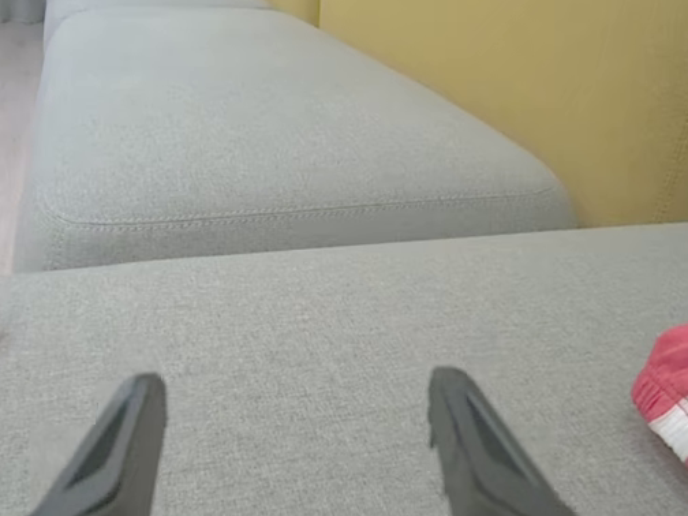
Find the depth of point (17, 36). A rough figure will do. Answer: 121 inches
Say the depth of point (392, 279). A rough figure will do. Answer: 16 inches
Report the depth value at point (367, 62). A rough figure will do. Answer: 44 inches
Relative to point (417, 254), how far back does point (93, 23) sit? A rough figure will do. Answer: 32 inches
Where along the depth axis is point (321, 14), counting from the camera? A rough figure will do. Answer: 62 inches
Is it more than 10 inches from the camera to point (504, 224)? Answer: yes
